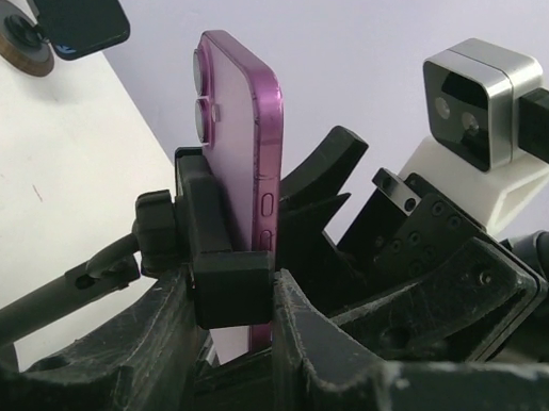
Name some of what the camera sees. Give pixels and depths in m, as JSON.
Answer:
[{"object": "purple phone", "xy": [239, 144], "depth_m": 0.131}]

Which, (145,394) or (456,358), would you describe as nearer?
(145,394)

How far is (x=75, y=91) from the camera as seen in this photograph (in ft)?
1.743

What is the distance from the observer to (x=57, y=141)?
454 mm

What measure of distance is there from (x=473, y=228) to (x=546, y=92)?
53 mm

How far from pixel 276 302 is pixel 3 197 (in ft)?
1.063

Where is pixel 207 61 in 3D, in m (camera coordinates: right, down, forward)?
(-0.023, -0.048, 0.155)

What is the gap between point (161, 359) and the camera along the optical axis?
0.272 ft

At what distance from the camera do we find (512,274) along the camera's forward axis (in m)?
0.144

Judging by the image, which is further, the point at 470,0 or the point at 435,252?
the point at 470,0

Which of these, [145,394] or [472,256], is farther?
[472,256]

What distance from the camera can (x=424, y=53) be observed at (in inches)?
25.56

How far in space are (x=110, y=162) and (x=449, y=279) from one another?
456 millimetres

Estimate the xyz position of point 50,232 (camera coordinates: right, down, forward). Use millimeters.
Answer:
(-192, 23, 384)

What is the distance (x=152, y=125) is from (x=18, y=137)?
0.315 m

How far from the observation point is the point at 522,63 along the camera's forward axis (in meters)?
0.171

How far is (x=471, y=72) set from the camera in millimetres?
174

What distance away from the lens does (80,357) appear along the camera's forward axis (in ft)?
0.242
